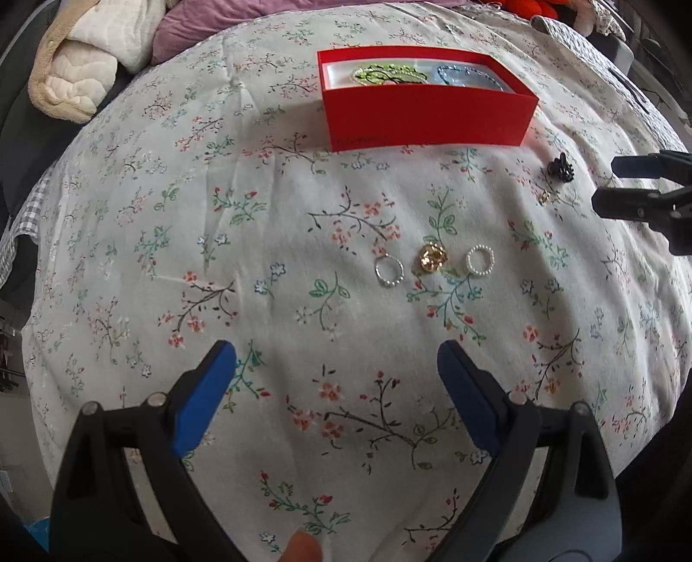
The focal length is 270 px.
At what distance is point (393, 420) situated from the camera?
11.2 centimetres

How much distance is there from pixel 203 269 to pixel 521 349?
0.654 feet

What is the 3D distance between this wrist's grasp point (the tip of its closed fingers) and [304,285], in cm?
3.8

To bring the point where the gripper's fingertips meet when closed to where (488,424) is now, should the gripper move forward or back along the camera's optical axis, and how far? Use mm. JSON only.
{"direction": "back", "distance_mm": 69}

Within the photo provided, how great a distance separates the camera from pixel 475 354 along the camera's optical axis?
4.72 inches

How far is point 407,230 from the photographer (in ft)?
0.52

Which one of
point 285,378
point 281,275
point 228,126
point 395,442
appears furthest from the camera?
point 228,126

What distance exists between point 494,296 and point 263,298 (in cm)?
13.5

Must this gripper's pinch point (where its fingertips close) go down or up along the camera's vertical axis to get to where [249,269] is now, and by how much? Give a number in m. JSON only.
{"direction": "up", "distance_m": 0.036}

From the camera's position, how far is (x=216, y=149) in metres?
0.21

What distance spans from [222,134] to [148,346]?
20.1cm

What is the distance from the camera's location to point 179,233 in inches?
6.89

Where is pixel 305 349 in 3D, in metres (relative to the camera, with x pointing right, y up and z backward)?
(-0.015, -0.041, -0.134)

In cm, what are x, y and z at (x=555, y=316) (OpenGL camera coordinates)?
(13.1, -2.6, -11.7)

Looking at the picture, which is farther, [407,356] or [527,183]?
[527,183]

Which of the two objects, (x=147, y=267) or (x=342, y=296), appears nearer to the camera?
(x=342, y=296)

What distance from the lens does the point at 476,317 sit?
13.1 centimetres

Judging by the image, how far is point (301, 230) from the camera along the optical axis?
16.2 centimetres

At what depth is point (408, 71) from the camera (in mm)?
178

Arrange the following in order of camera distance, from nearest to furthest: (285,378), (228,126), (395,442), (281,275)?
(395,442), (285,378), (281,275), (228,126)

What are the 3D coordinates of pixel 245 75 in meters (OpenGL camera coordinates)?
(-0.113, 0.251, -0.258)

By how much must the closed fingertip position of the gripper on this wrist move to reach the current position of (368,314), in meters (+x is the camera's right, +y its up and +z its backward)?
(0.018, 0.012, -0.009)

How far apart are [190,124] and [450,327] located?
315mm

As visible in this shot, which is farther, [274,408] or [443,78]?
[443,78]

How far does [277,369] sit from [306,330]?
2.7cm

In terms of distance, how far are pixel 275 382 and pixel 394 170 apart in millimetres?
156

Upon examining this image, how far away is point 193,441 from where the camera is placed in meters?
0.06
